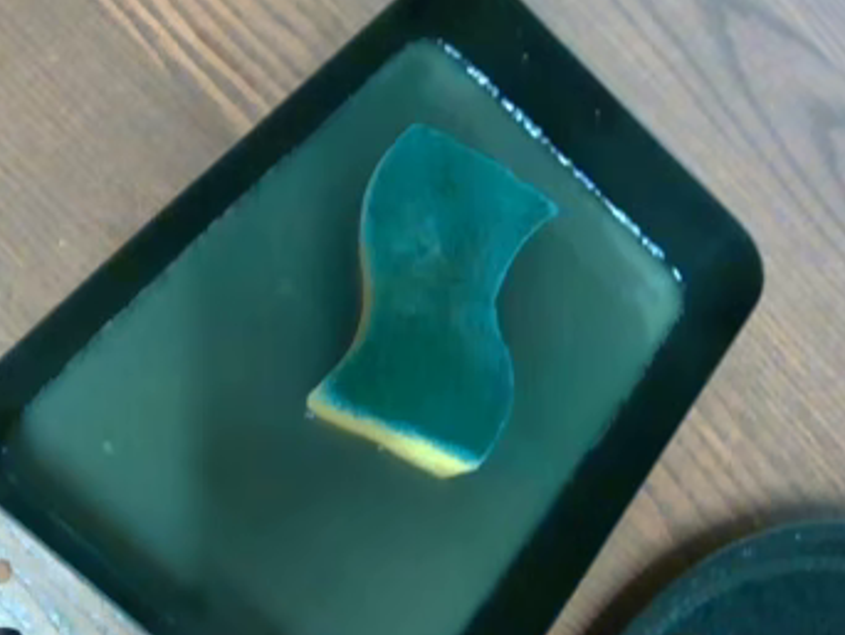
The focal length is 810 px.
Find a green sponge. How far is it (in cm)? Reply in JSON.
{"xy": [416, 391], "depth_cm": 27.9}
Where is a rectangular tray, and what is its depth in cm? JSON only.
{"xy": [460, 11], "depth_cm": 32.6}
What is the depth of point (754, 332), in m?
0.37
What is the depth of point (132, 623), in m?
0.26
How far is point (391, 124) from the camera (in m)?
0.33
